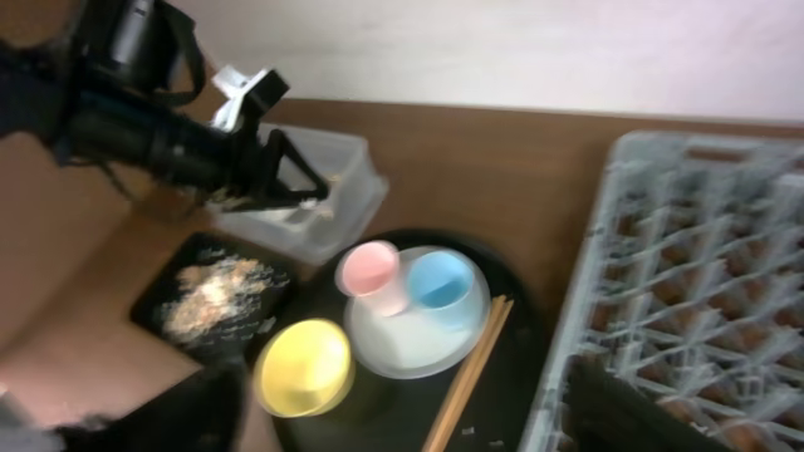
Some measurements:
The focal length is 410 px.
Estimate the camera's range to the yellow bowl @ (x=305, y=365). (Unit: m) 0.538 meters or so.
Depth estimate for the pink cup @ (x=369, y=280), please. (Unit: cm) Depth: 50.2 centimeters.
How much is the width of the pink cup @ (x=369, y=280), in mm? About 74 millimeters, judging by the image.
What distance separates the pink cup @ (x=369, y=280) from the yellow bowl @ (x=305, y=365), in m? approx 0.152 meters
